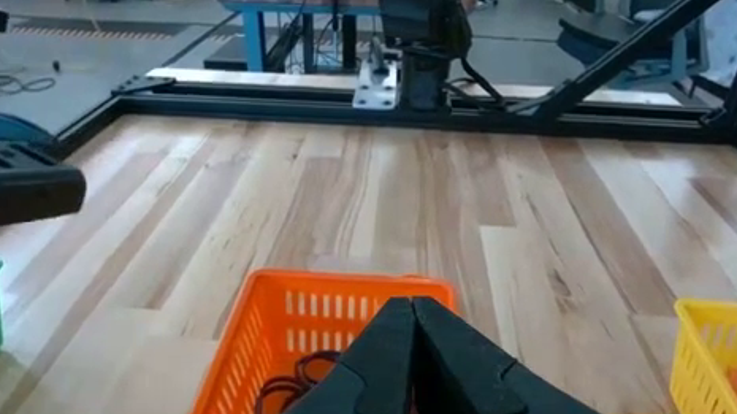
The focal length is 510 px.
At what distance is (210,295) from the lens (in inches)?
13.74

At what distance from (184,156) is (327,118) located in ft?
0.565

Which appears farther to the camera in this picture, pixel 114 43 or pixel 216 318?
pixel 114 43

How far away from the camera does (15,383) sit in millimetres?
281

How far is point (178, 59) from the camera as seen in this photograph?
3.660 meters

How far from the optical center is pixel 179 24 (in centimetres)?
450.2

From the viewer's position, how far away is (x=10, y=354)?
29.9 cm

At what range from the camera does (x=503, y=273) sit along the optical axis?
37.8cm

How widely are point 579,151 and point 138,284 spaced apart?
461mm

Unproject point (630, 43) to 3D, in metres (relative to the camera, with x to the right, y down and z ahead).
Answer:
(0.278, -0.173, 0.552)

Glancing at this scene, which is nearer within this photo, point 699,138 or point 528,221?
point 528,221

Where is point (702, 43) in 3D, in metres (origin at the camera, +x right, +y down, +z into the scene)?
(1.549, -0.755, 2.400)

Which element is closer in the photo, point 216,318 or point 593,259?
point 216,318

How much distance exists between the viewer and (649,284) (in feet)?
1.218

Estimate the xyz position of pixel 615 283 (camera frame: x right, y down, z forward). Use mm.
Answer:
(181, 56, 372)

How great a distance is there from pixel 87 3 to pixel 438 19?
218.76 inches

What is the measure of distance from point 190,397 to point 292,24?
2424 millimetres

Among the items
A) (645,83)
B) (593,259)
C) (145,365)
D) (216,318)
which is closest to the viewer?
(145,365)

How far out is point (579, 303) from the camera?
35.2 cm

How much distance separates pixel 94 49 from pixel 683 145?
166.49 inches

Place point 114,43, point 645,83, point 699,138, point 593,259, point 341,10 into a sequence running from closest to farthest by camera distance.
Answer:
point 593,259 < point 699,138 < point 341,10 < point 645,83 < point 114,43

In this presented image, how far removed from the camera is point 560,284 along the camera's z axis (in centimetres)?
36.9

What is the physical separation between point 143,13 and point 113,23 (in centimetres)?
41.8
